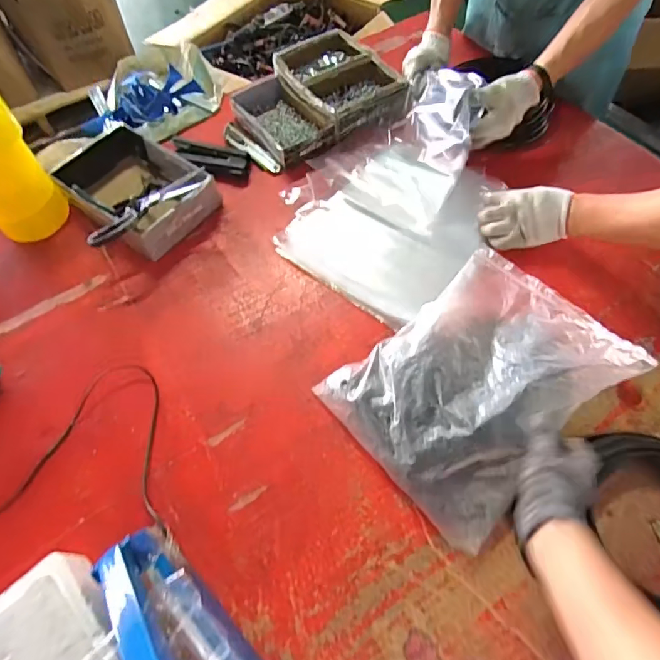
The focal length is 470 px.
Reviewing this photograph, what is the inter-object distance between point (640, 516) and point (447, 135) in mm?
644

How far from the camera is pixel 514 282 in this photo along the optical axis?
2.315 ft

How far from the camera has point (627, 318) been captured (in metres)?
0.71

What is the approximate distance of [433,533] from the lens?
1.912 feet

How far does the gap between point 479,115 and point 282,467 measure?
25.41 inches

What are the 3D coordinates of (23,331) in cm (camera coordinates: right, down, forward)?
(-46.5, 0.1, 73.4)

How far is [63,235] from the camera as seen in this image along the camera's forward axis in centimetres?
82.9

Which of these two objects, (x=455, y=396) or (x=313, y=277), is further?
(x=313, y=277)

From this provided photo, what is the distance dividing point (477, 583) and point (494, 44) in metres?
1.02

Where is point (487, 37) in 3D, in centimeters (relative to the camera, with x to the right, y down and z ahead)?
(34.1, -63.0, 99.9)

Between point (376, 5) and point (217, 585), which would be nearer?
point (217, 585)

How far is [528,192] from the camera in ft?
2.40

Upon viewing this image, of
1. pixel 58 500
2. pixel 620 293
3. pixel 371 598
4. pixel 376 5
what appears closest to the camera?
pixel 371 598

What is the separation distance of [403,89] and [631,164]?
0.44 metres

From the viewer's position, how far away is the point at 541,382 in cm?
57.6

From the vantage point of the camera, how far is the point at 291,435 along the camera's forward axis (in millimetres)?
651

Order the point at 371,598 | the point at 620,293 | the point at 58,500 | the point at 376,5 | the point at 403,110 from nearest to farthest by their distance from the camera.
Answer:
the point at 371,598
the point at 58,500
the point at 620,293
the point at 403,110
the point at 376,5

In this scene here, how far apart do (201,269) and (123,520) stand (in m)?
0.39

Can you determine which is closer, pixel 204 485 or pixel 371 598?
pixel 371 598

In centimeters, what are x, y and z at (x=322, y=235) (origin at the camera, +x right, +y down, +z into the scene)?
(-1.2, -16.1, 80.6)

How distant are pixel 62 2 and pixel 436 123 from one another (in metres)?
1.48

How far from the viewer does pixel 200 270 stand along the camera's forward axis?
2.575 feet

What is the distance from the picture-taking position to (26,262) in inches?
31.72
